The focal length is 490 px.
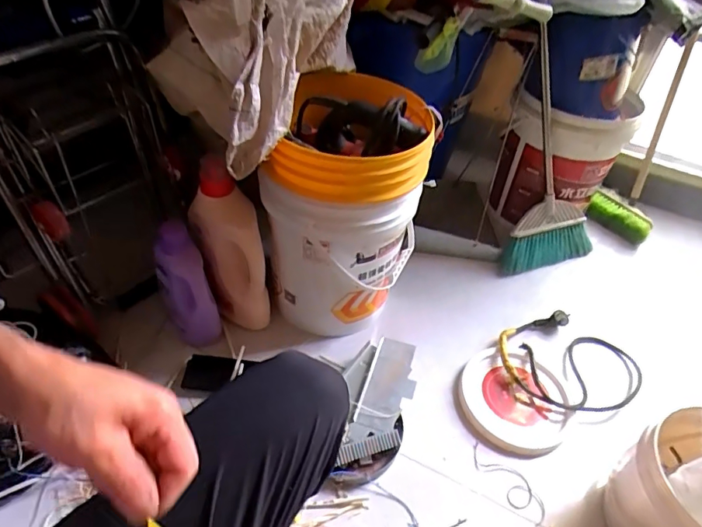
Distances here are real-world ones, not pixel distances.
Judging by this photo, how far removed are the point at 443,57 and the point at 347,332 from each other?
60.7 cm

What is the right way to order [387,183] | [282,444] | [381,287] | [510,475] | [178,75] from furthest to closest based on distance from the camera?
[381,287]
[510,475]
[387,183]
[178,75]
[282,444]

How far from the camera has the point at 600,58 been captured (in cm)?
104.8

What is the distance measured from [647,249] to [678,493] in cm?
110.6

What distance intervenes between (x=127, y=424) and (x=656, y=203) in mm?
1639

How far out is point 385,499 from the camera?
0.835m

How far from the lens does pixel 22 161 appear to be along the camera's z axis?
2.615 feet

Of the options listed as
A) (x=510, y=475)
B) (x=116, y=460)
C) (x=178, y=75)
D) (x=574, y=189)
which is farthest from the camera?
(x=574, y=189)

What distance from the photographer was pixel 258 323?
41.34 inches

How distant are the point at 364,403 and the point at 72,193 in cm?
63.9

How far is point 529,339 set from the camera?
112.3 centimetres

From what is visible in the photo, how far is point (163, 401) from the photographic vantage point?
326 millimetres

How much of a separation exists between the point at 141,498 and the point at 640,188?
1.585 m

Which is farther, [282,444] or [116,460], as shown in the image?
[282,444]

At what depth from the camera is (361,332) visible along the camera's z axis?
108.2 cm

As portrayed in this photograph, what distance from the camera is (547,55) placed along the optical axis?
102.2cm

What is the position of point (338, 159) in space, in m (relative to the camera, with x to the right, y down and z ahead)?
(-0.018, -0.155, 0.736)

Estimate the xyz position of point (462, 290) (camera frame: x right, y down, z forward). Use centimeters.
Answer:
(27.2, 6.5, 120.2)

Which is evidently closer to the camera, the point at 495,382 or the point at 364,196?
the point at 364,196

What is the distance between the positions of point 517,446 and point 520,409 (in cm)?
7.9

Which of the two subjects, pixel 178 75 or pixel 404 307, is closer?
pixel 178 75

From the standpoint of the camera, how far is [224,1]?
23.71 inches

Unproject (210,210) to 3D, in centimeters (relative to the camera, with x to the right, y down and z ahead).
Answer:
(-25.7, -9.7, 89.7)
